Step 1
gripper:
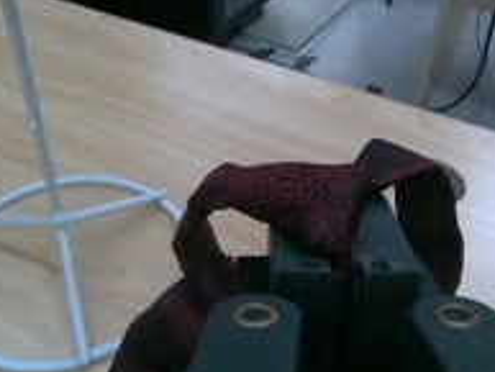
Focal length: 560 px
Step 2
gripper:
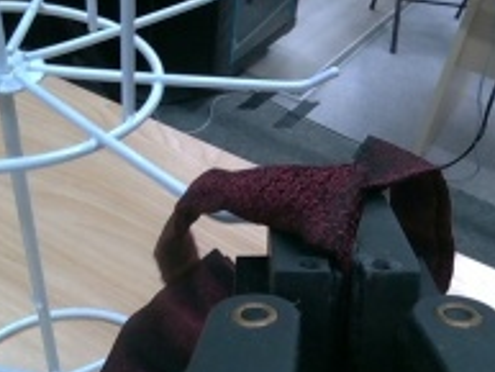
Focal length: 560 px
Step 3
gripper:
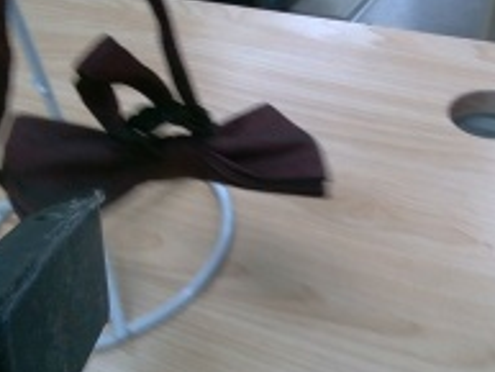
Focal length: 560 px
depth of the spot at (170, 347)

It's about 241 millimetres away.

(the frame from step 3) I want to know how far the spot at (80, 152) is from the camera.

It's 207 millimetres away.

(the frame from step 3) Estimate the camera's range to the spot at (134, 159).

The depth is 208 millimetres.

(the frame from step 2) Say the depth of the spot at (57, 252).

389 millimetres or so.

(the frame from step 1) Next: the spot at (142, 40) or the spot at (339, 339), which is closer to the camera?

That's the spot at (339, 339).

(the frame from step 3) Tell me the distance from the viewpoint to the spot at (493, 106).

About 334 millimetres.

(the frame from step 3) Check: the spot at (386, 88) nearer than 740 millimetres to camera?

Yes

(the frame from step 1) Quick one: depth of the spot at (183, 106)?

430 millimetres.

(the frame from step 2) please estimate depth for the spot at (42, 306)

About 255 millimetres from the camera.

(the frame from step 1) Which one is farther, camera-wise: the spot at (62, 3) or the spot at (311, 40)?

The spot at (311, 40).

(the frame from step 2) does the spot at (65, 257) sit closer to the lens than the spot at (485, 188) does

Yes

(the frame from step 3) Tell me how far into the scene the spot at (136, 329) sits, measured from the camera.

Somewhere near 245 millimetres.

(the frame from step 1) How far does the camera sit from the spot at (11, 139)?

The spot at (11, 139) sits about 393 millimetres away.

